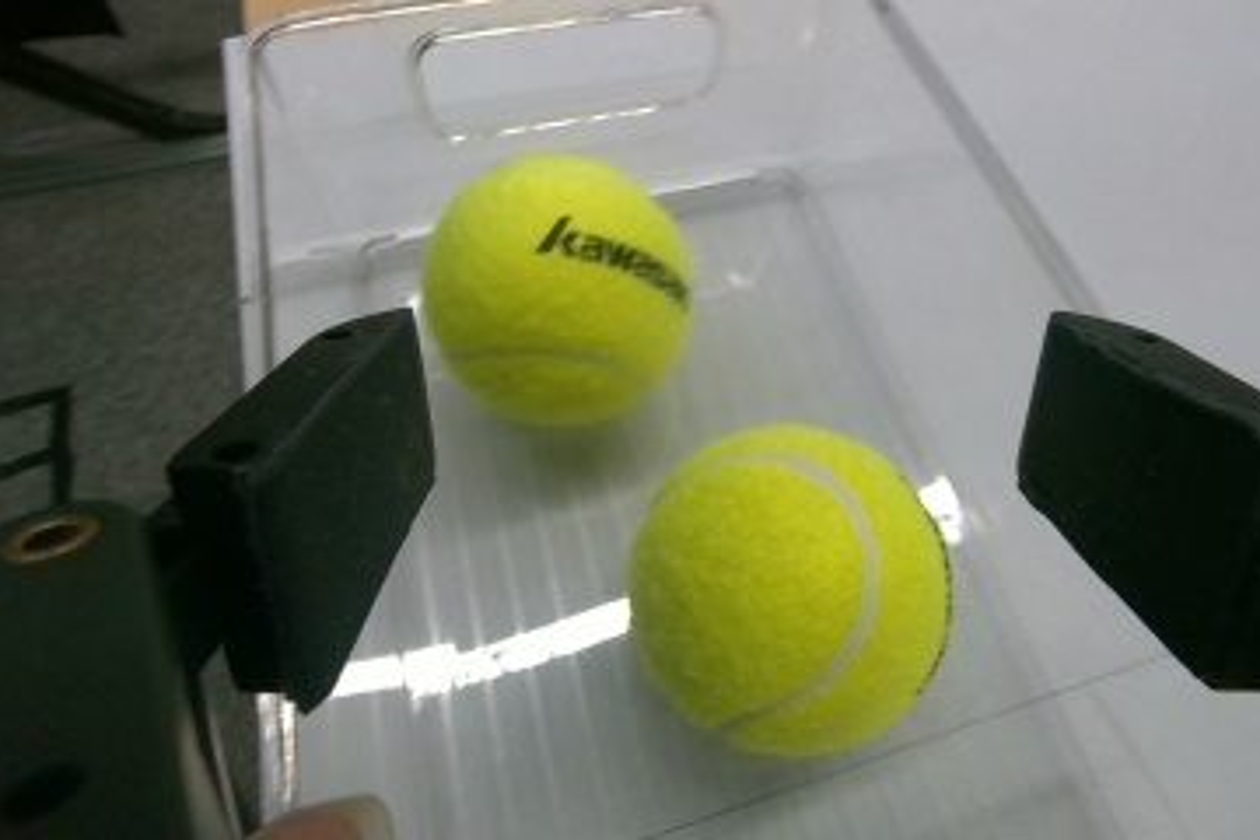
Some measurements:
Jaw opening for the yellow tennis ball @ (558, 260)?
Approx. 0.060 m
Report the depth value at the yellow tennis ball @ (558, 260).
Approx. 0.162 m
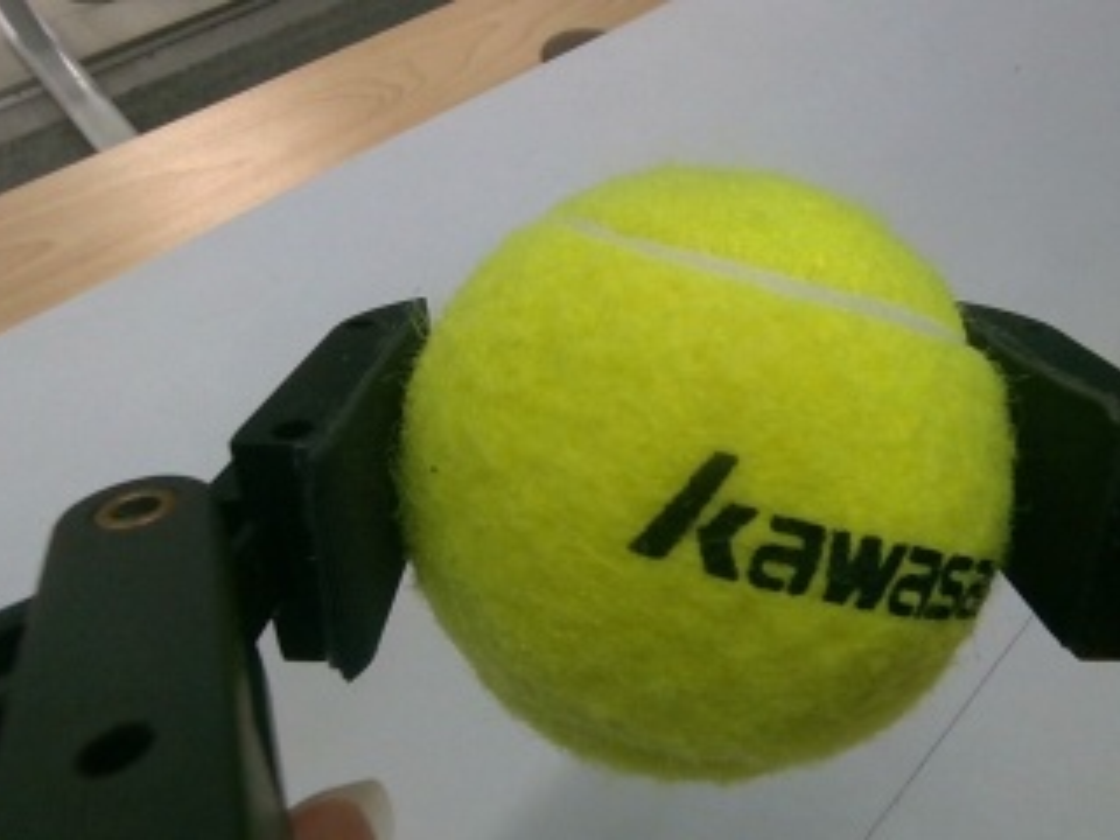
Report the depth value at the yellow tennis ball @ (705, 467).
Approx. 0.069 m
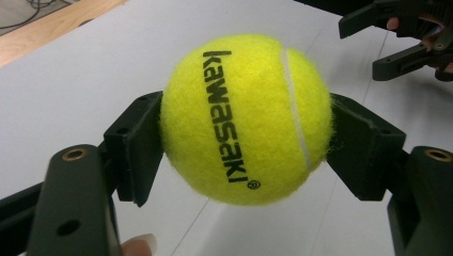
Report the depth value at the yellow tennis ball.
Approx. 0.075 m
